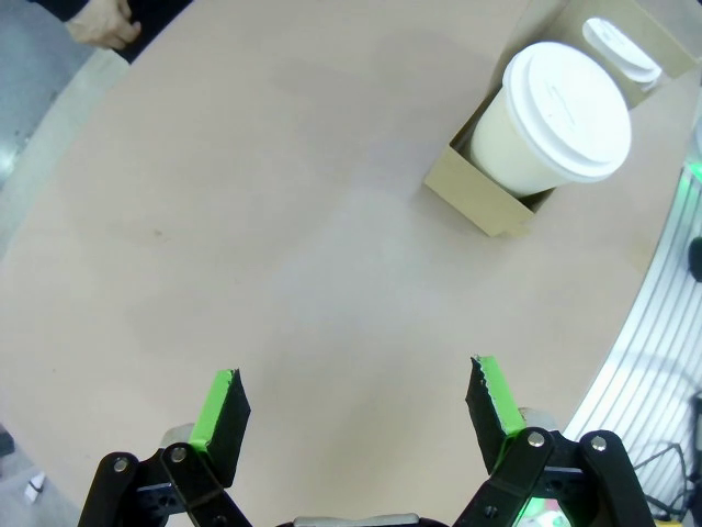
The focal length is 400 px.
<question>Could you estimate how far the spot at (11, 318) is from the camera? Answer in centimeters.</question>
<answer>34.1</answer>
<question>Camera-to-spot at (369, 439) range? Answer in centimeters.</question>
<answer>33.8</answer>
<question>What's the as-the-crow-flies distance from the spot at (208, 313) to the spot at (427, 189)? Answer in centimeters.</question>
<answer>23.2</answer>
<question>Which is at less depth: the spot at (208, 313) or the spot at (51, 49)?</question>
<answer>spot at (208, 313)</answer>
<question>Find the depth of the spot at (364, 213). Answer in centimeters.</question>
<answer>35.9</answer>
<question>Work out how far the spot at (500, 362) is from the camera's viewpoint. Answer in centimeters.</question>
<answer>34.0</answer>
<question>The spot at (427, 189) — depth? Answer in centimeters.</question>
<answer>36.1</answer>
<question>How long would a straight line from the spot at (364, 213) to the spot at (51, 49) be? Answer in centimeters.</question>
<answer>219.3</answer>
